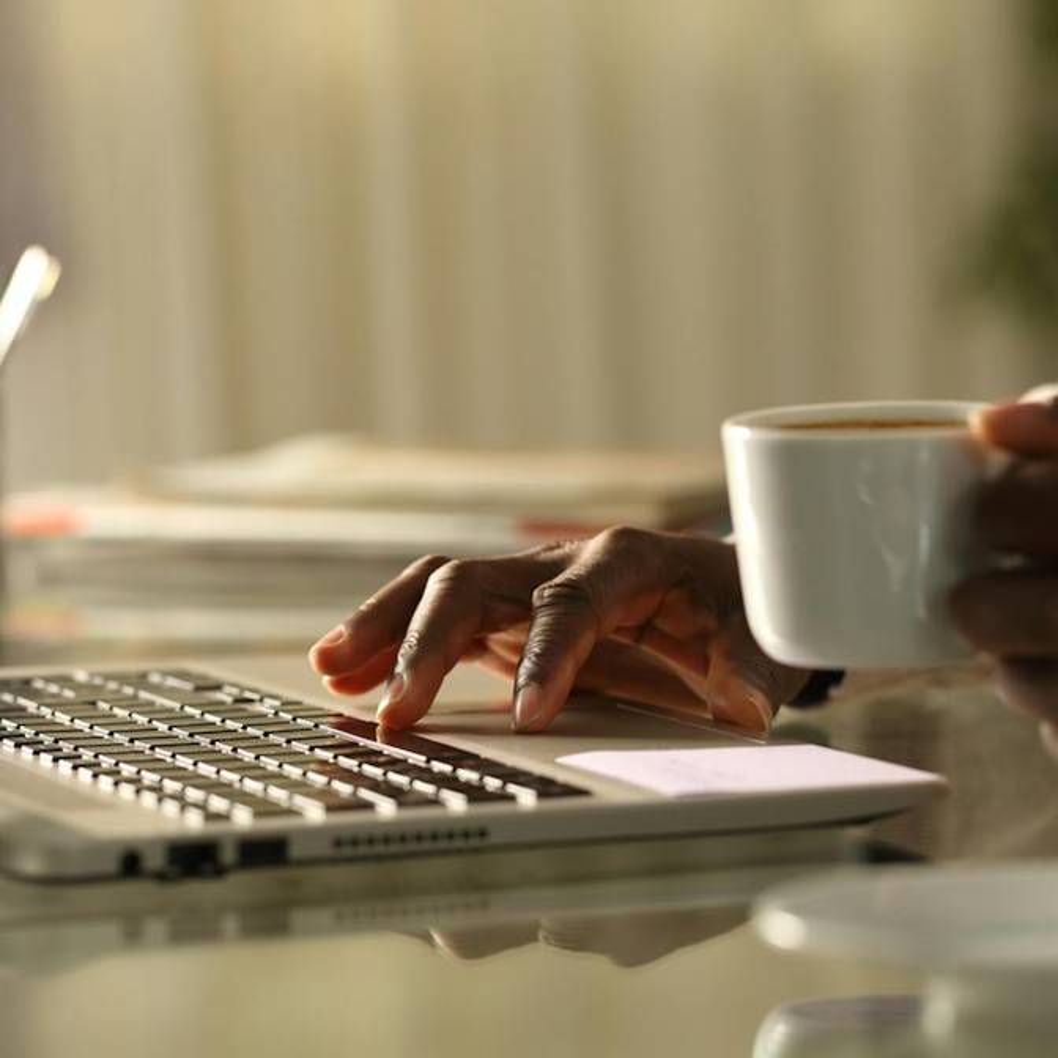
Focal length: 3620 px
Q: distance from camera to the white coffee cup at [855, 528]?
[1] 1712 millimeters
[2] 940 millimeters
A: 2
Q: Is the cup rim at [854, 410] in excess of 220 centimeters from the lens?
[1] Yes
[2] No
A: 2
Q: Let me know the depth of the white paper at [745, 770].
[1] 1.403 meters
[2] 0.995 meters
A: 2
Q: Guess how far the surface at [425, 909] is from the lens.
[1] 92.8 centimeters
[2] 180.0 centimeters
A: 1
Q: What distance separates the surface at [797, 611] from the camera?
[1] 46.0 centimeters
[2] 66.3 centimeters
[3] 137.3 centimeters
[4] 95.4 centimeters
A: 4
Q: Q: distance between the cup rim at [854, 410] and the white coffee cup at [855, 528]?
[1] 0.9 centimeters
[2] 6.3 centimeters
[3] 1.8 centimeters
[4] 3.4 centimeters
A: 2
